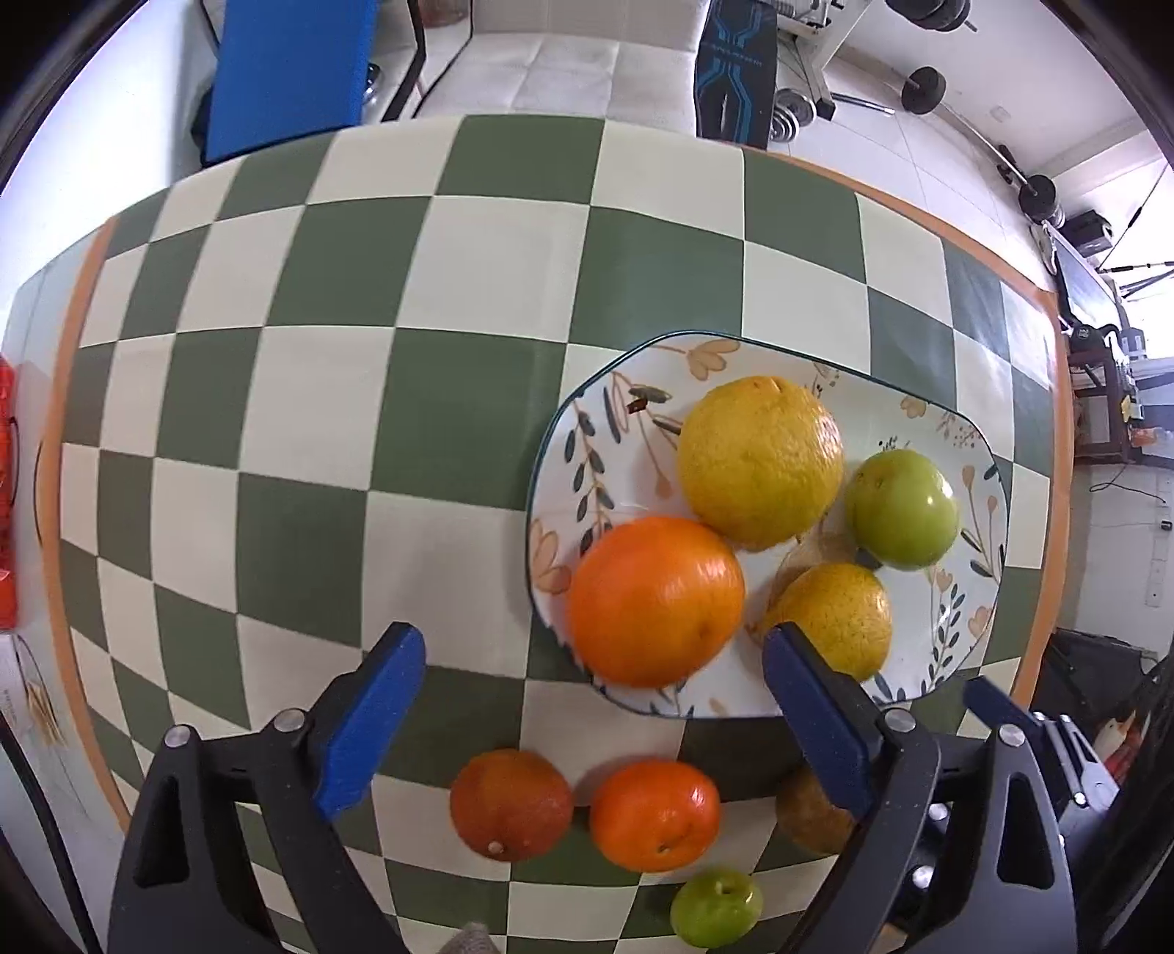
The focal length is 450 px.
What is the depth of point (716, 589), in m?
0.140
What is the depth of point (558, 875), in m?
0.197
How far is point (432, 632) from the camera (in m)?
0.187
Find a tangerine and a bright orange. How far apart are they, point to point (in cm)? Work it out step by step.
Tangerine: at (511, 803), depth ≈ 14.7 cm
Bright orange: at (654, 597), depth ≈ 13.3 cm
Difference in the image plane ≈ 10.4 cm
Depth difference = 14.7 - 13.3 = 1.4 cm
Straight-line distance = √(difference in the image plane² + depth difference²) = √(10.4² + 1.4²) = 10.5 cm
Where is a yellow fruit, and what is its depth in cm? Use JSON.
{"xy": [760, 455], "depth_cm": 13.3}
